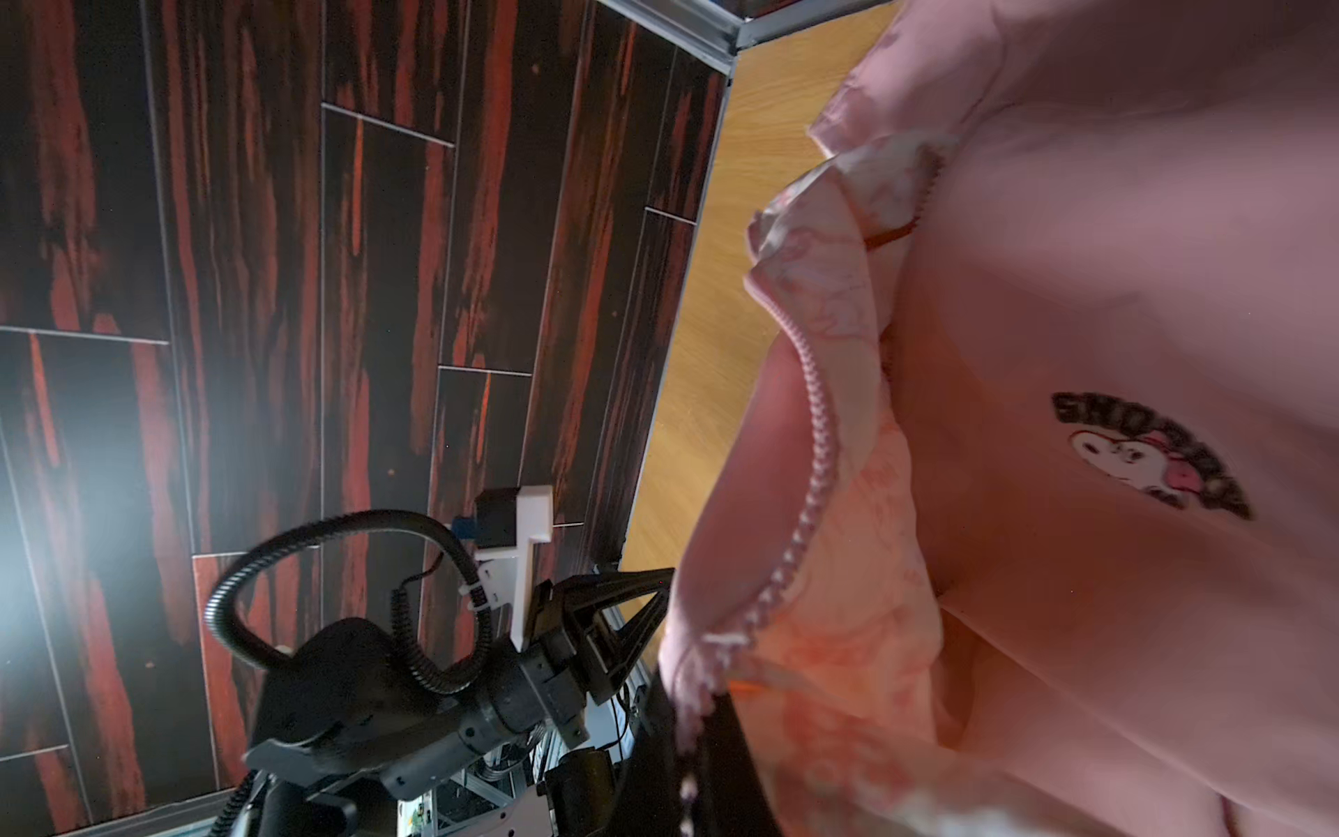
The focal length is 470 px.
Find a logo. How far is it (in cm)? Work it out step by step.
Location: (1137, 446)
Edges: (1136, 489), (1171, 419)
Span in the image = sqrt((1171 - 1136)^2 + (489 - 419)^2) = 78 px
Physical span: about 2.8 cm
Depth = focal length * physical span / span in the image = 470 * 2.8 / 78 = 16.9 cm
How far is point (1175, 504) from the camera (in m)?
0.175
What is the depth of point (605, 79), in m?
0.536
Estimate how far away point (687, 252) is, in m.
0.665
